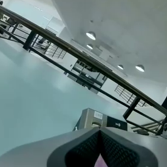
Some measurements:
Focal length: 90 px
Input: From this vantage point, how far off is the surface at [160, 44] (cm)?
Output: 261.8
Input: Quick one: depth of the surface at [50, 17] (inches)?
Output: 186.5
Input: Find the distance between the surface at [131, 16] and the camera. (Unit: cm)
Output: 255.5
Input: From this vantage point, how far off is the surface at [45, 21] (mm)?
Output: 4697
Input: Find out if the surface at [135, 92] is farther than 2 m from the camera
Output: no
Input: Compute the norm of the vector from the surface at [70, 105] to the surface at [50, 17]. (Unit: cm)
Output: 618.0
